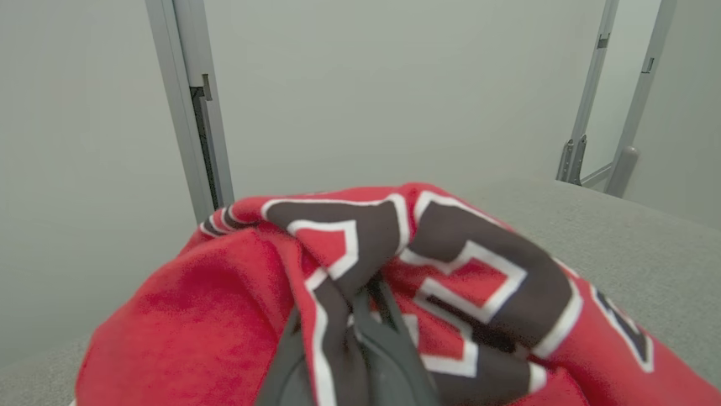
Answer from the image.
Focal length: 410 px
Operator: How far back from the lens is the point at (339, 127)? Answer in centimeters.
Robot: ~73.1 cm
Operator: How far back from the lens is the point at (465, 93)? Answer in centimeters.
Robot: ~88.9 cm
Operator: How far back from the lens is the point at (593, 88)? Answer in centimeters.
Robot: ~113.4 cm
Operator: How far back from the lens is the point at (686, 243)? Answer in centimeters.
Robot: ~48.2 cm
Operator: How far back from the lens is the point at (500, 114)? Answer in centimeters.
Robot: ~98.3 cm
